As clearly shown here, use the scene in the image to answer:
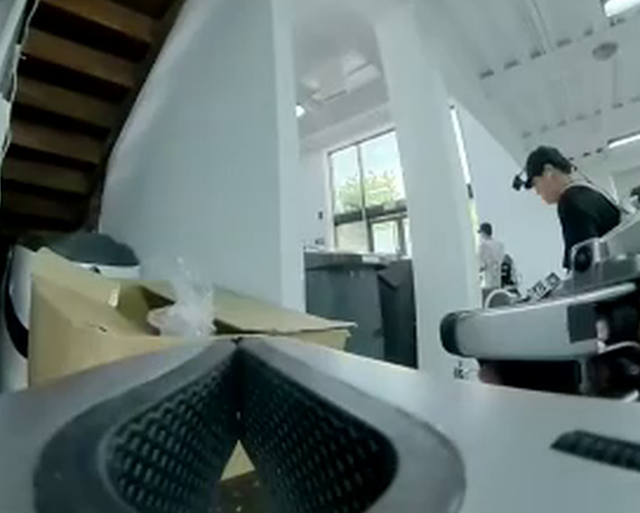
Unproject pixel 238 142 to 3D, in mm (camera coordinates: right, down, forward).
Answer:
(-276, -398, 1177)

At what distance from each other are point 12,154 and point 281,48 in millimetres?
1689

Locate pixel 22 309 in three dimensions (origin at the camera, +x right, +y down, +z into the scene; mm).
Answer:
(-1034, 250, 1010)

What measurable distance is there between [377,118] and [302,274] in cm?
322.2

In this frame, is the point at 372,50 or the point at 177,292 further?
the point at 372,50

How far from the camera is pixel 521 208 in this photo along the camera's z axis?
205.97 inches

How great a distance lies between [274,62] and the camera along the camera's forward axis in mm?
1084

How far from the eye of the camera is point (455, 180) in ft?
5.296

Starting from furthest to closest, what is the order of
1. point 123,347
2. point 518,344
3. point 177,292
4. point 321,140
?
point 321,140
point 177,292
point 123,347
point 518,344

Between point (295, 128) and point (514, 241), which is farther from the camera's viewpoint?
point (514, 241)

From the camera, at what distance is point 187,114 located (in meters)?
1.434

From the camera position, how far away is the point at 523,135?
434.9 cm

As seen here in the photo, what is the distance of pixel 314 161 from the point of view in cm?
419.9

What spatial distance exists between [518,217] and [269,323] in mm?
5486

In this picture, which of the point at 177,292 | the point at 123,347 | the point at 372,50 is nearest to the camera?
the point at 123,347

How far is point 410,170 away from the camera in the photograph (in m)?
1.710

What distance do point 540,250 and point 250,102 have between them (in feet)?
17.061

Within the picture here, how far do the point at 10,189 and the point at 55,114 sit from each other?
663mm

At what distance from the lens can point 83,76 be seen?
135.4cm

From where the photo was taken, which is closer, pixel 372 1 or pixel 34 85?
pixel 34 85

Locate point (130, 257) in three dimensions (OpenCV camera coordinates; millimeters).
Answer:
(-787, 32, 1369)

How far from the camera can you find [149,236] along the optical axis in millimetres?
1569

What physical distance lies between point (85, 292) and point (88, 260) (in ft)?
1.473
